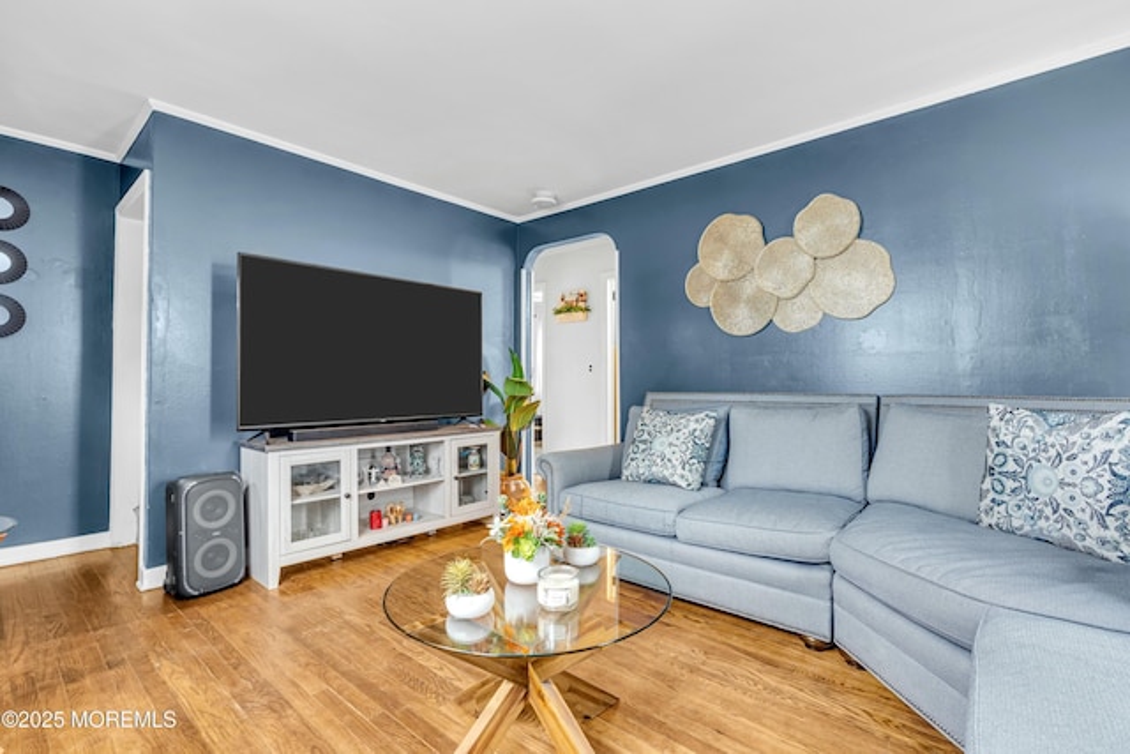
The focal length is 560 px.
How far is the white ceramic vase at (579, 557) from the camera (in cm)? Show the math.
Opposite edges: (563, 556), (601, 556)
Physical size: about 12.7 cm
Size in the image = 601 - 563 = 38 px
Depth = focal length * physical size / size in the image = 560 * 12.7 / 38 = 187.2 cm
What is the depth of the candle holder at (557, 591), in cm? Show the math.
Opposite edges: (557, 565), (557, 612)
Physical size: about 13.3 cm
Size in the image = 612 - 565 = 47 px
Depth = focal length * physical size / size in the image = 560 * 13.3 / 47 = 158.5 cm
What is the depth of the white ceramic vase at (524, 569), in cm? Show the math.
Opposite edges: (503, 564), (550, 564)
Physical size: about 14.4 cm
Size in the image = 550 - 503 = 47 px
Depth = focal length * physical size / size in the image = 560 * 14.4 / 47 = 171.6 cm
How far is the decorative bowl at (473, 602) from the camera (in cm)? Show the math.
Opposite edges: (445, 608), (495, 600)
Physical size: about 13.6 cm
Size in the image = sqrt((495 - 445)^2 + (608 - 600)^2) = 51 px
Depth = focal length * physical size / size in the image = 560 * 13.6 / 51 = 149.3 cm
